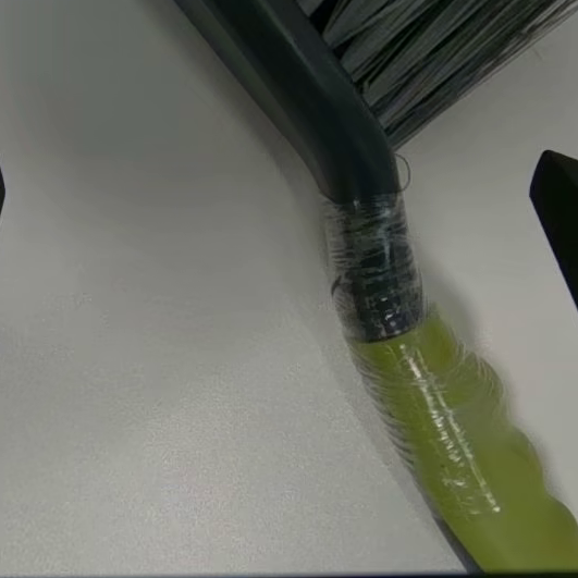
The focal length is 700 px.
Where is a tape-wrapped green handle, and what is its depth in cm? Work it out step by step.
Location: (433, 385)
Edge pixels: (417, 483), (517, 429)
Size in pixels = √((517 - 417)² + (483 - 429)²) = 114 px
Actual size ≈ 2.6 cm
Distance = focal length × actual size / size in pixels = 700 × 2.6 / 114 = 16.0 cm
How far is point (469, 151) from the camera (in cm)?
18.0
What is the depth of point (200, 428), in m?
0.18
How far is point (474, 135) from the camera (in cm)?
18.0
